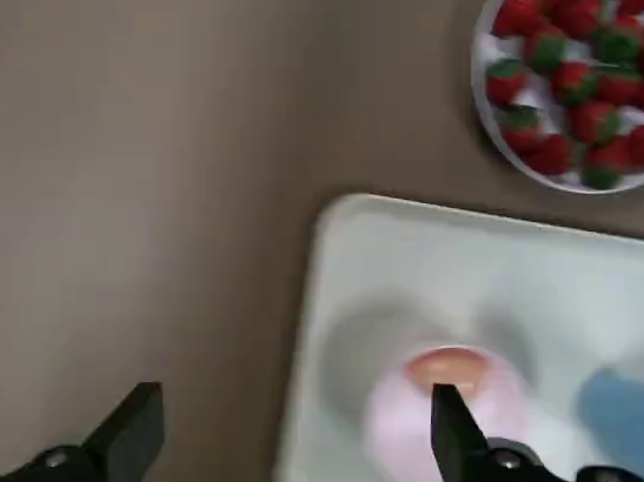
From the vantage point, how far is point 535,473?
92mm

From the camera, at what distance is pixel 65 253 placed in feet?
1.107

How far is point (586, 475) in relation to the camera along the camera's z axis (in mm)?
91

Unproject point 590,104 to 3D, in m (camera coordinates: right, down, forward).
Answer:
(0.201, -0.103, 0.339)

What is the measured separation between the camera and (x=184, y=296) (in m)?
0.345

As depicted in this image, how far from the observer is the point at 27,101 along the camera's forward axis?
324mm

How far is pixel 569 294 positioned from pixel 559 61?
180 millimetres

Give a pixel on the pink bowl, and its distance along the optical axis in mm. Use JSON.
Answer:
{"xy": [417, 423], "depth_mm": 359}

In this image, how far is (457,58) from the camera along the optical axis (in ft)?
1.103

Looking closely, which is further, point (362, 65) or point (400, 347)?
point (400, 347)

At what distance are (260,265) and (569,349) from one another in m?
0.256

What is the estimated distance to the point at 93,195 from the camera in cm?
33.4

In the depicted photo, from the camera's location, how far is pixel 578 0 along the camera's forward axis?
33.5 centimetres

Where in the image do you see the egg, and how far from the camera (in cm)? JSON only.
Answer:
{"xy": [450, 368], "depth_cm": 35.2}

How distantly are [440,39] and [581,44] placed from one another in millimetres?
111

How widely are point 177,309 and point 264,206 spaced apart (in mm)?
103

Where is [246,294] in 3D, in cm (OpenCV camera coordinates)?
(-5.7, 4.1, 34.7)
